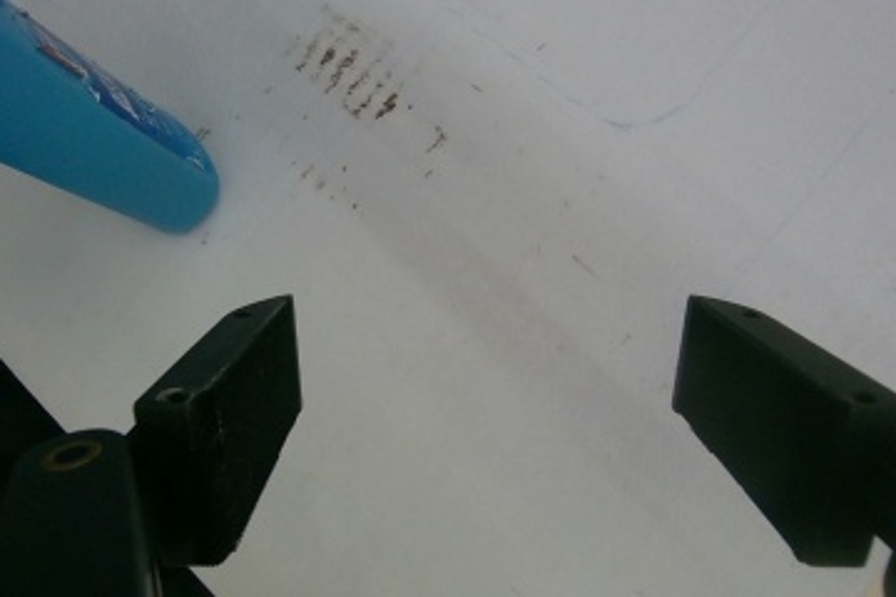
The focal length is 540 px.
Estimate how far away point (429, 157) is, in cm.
27.5
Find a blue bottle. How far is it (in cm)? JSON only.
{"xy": [11, 95], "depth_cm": 16.7}
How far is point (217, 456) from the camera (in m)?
0.07
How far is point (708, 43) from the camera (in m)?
0.27
